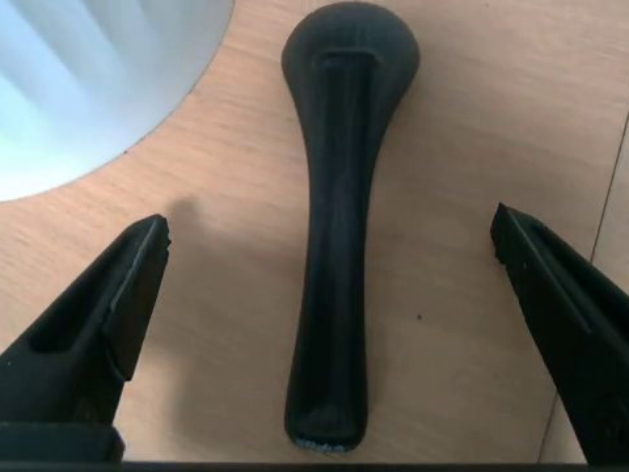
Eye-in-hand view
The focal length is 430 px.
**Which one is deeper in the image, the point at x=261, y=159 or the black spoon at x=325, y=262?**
point at x=261, y=159

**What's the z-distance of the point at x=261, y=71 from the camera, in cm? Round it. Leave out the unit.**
16

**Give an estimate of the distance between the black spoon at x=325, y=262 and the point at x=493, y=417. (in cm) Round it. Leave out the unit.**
6

